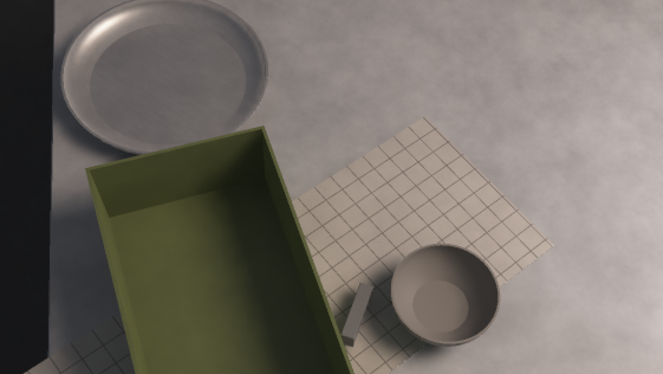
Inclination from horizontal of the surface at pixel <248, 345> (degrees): 0
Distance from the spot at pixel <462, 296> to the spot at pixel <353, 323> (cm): 13.2
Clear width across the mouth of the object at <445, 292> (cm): 11.4
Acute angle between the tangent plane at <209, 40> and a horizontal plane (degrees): 0
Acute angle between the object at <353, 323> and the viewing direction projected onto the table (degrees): 16
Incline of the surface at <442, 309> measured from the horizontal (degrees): 0
